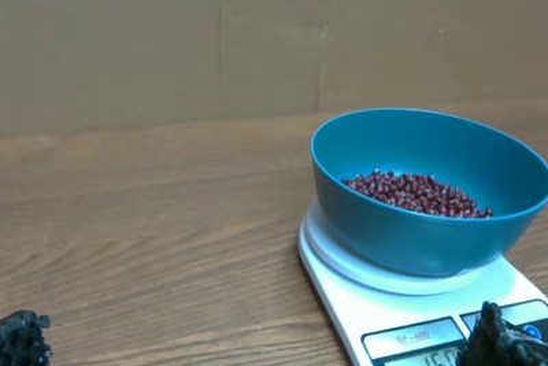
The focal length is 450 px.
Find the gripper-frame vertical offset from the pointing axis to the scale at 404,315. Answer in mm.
140 down

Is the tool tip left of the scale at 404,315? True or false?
True

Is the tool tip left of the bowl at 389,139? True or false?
True

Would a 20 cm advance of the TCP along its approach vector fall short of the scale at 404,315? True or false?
False

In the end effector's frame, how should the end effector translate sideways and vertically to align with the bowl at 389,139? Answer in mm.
113 right; 72 down

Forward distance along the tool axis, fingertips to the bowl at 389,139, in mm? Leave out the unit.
305

